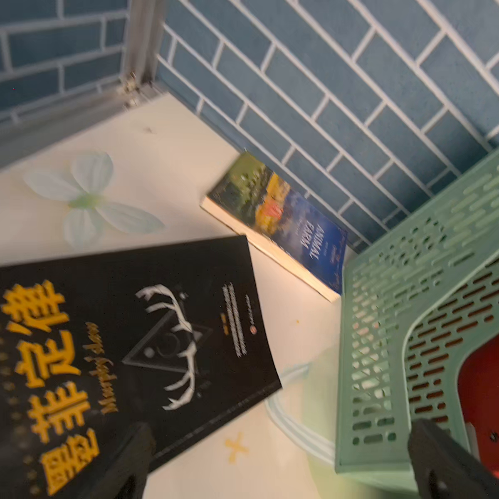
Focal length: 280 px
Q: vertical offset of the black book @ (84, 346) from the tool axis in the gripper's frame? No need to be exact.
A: down by 4 centimeters
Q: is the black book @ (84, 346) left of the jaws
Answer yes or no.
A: yes
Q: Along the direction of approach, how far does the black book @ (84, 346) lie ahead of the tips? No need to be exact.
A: 8 centimeters
